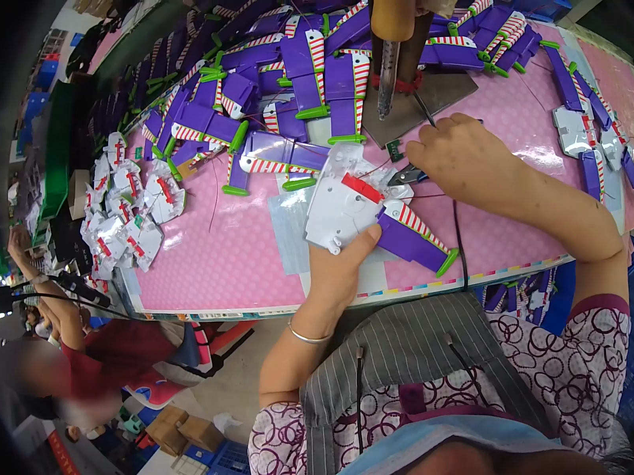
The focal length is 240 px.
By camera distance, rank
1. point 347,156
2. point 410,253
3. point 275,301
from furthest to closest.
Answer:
point 275,301 → point 410,253 → point 347,156

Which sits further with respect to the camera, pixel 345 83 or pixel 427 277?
pixel 427 277

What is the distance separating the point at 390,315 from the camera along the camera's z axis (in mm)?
280

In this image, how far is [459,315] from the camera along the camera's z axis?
23.3 cm

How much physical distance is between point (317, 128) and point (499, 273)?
0.309 meters

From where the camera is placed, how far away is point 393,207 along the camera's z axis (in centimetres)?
24.4

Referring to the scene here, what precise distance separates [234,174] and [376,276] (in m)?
0.240

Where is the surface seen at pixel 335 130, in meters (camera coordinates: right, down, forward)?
(0.020, -0.125, 0.264)

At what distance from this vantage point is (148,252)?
399 mm

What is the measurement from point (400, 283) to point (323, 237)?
0.129 metres

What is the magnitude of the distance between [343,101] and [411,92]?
79 mm

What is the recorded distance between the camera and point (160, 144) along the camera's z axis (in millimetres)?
319

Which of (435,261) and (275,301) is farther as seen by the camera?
(275,301)

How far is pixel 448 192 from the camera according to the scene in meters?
0.196

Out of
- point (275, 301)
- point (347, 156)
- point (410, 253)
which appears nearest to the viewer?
point (347, 156)

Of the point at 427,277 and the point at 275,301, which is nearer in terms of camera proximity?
the point at 427,277

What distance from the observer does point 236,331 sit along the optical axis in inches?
39.58

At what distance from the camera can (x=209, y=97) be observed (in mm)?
275

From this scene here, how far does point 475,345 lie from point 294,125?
0.328m

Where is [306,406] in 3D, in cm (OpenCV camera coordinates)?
(-1.3, 17.7, 21.0)

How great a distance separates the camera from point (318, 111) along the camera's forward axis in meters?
0.264

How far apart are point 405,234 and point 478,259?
11.8cm

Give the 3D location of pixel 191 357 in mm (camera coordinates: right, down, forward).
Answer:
(-498, 464, 776)
